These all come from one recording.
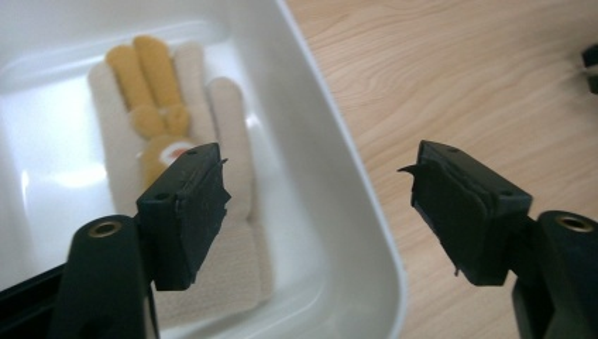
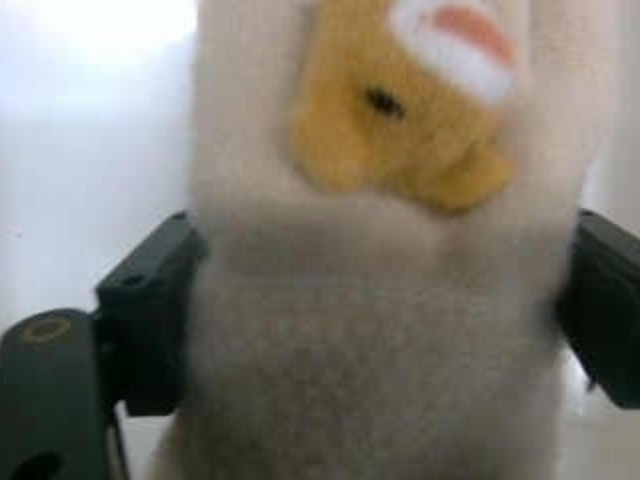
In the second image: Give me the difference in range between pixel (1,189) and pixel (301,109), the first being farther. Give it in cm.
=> Around 4.5 centimetres
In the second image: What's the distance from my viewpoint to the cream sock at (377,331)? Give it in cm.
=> Around 7.1 centimetres
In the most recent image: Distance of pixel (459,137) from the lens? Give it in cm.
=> Around 6.9 centimetres
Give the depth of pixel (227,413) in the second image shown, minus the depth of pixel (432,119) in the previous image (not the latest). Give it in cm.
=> -21.2 centimetres
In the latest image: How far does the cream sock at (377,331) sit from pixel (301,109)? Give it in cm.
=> Around 3.9 centimetres
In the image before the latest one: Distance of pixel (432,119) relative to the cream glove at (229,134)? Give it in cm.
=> Around 19.0 centimetres
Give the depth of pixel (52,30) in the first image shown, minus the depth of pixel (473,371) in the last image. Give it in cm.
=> 17.0 centimetres
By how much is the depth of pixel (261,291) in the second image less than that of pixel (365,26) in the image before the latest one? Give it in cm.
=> 23.3 centimetres
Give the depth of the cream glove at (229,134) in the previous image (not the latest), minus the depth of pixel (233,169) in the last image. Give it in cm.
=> 14.9 centimetres
